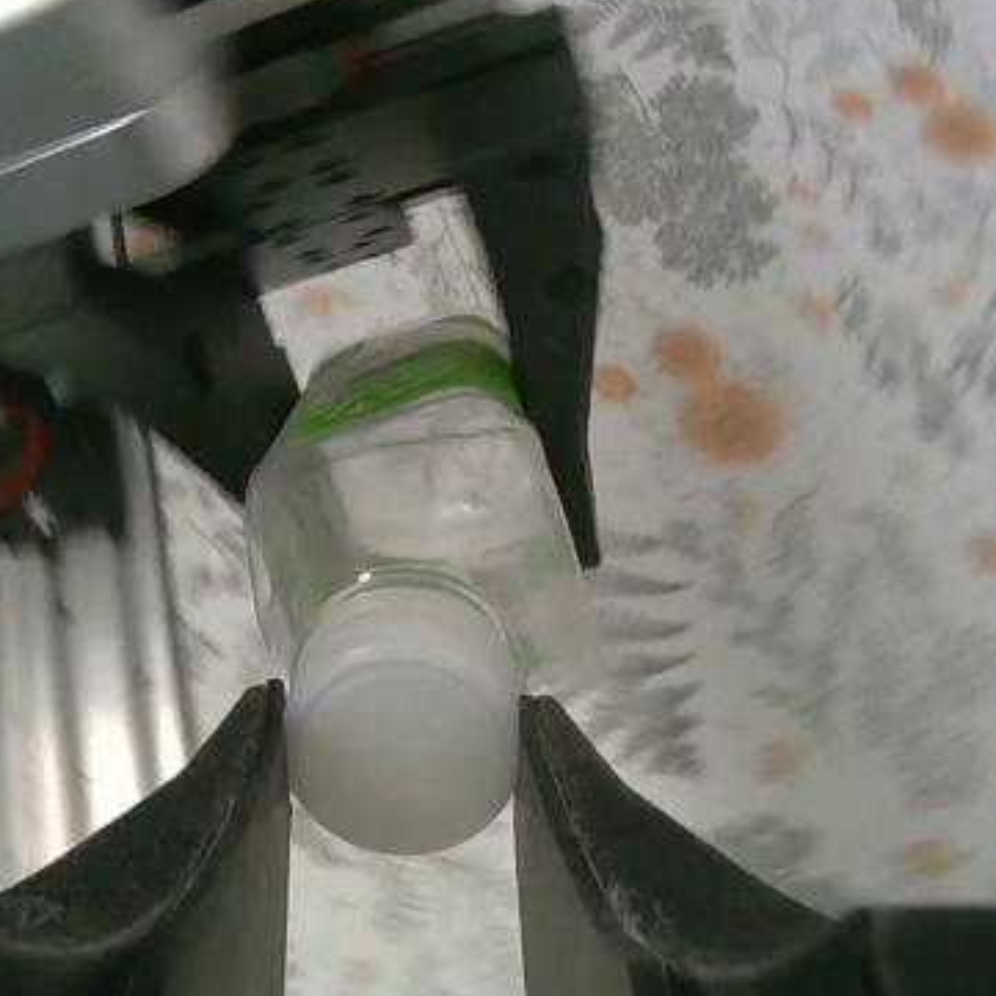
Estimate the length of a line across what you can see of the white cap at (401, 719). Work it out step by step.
Physical size ≈ 3.0 cm
Endpoints: (287, 712), (516, 728)
Apparent size = √((516 - 287)² + (728 - 712)²) = 230 px
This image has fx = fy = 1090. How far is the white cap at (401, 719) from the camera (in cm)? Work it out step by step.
Depth = focal length × physical size / apparent size = 1090 × 3.0 / 230 = 14.2 cm
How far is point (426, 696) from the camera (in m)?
0.140
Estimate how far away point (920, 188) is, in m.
0.538
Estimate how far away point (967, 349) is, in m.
0.495
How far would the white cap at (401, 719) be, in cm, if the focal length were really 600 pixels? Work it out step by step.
Depth = focal length × physical size / apparent size = 600 × 3.0 / 230 = 7.8 cm
